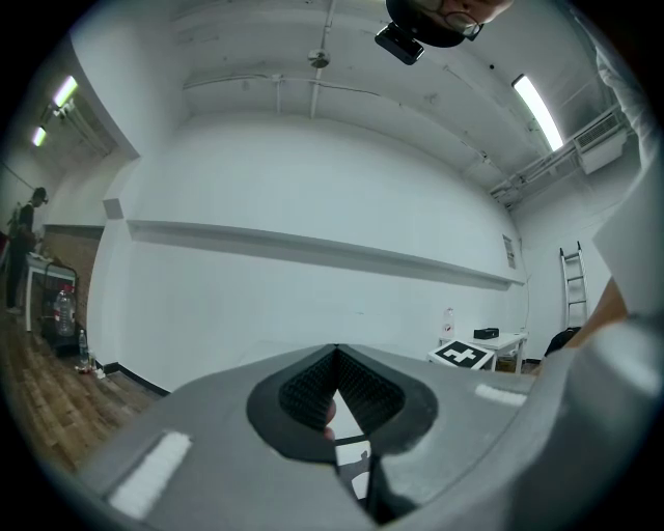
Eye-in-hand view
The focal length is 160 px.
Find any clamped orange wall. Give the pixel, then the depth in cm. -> I'd need a view that shows the clamped orange wall, and this one doesn't.
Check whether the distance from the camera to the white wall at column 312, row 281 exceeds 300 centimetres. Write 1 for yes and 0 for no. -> 0
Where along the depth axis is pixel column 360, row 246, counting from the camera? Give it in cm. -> about 110.0 centimetres
